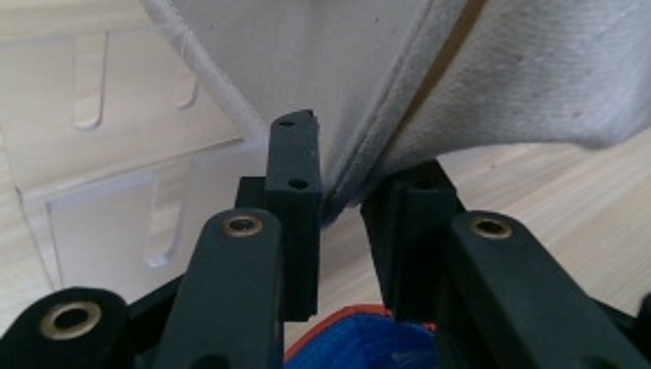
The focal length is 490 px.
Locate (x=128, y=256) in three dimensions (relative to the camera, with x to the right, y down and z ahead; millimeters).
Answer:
(-59, 21, 145)

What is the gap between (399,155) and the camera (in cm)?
9.0

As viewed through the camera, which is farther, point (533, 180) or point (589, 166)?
point (589, 166)

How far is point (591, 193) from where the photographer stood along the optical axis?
0.290 m

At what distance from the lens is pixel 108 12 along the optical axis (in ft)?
0.927

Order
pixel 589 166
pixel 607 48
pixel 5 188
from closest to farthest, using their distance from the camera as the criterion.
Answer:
pixel 607 48, pixel 5 188, pixel 589 166

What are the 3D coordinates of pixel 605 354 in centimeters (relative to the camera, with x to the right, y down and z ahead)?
(3.0, 1.8, 5.4)

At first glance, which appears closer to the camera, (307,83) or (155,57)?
(307,83)

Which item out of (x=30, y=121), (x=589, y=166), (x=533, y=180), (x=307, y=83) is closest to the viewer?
(x=307, y=83)

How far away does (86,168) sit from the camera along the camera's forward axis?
7.75 inches

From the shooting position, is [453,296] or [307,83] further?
[307,83]

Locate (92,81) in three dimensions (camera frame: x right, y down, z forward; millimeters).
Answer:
(-83, -37, 168)

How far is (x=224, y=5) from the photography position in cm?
16.3

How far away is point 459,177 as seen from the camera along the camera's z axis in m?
0.263

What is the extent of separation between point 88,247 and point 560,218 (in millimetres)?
234

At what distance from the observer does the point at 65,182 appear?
0.194 metres

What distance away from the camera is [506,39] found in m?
0.072

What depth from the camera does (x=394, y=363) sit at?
5.70 inches

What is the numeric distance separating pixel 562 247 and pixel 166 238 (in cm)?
19.8

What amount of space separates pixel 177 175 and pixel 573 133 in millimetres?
97

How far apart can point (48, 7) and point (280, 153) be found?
25.1cm

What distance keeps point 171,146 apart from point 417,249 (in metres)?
0.155

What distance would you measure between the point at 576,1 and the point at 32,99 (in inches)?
6.33
